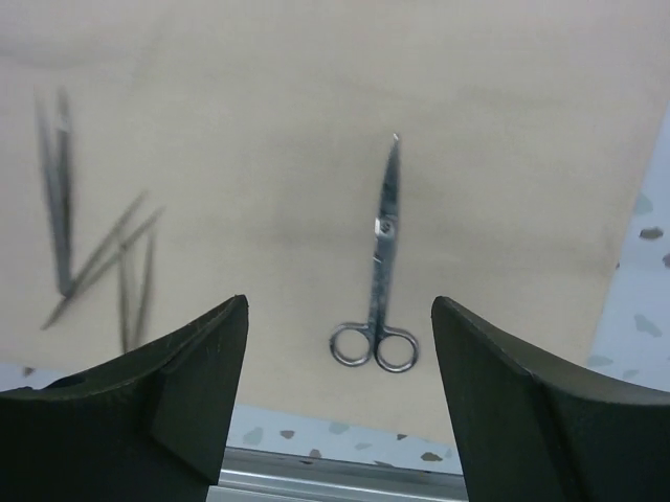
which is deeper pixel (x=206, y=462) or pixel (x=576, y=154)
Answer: pixel (x=576, y=154)
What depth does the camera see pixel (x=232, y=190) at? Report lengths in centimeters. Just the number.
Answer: 22.7
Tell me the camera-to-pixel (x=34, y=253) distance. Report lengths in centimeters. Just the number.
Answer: 26.2
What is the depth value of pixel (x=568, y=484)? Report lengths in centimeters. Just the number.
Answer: 6.5
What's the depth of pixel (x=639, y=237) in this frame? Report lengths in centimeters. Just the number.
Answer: 20.4
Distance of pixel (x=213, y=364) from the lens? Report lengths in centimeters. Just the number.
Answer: 10.9
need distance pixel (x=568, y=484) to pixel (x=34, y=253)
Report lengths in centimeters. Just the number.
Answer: 30.9
